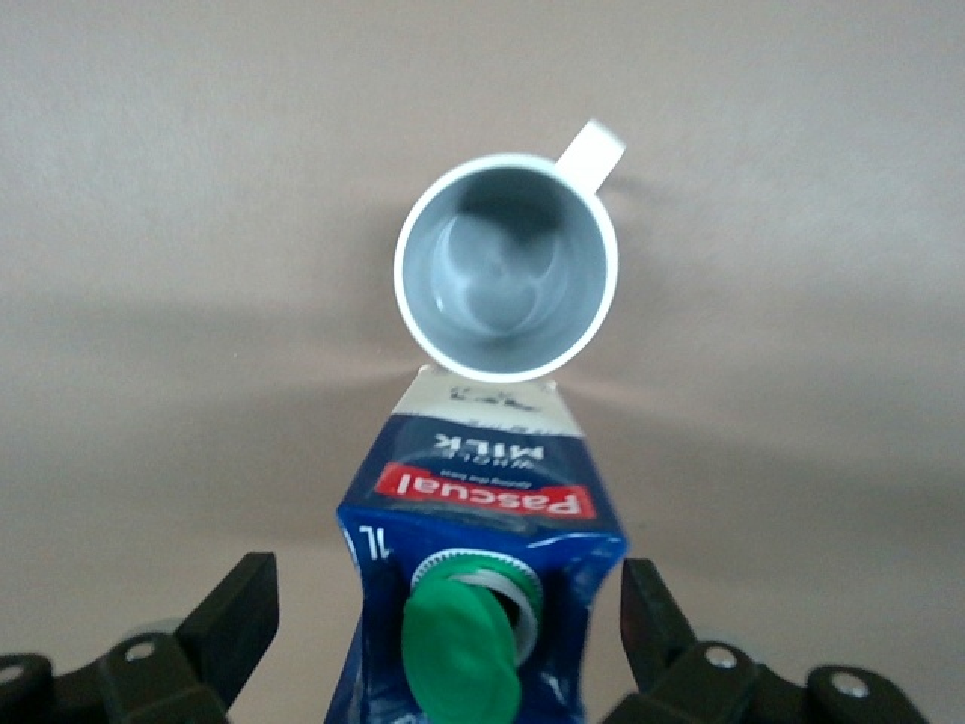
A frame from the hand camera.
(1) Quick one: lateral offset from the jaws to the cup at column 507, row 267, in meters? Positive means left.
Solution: -0.021
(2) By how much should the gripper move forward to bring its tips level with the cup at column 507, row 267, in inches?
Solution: 6.0
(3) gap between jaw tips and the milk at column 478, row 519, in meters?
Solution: 0.035
